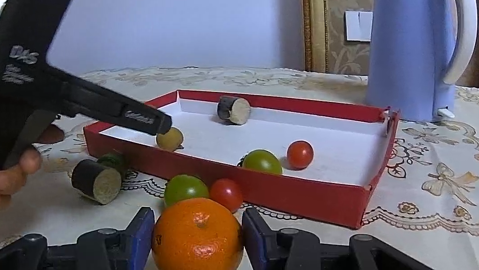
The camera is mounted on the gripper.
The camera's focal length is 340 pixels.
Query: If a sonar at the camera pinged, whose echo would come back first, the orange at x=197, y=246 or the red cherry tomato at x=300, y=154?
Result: the orange
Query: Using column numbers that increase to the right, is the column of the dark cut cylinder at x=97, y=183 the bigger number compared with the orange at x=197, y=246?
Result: no
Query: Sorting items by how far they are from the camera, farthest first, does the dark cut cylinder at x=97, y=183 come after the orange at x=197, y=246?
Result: no
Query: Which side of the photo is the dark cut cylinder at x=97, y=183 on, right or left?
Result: left
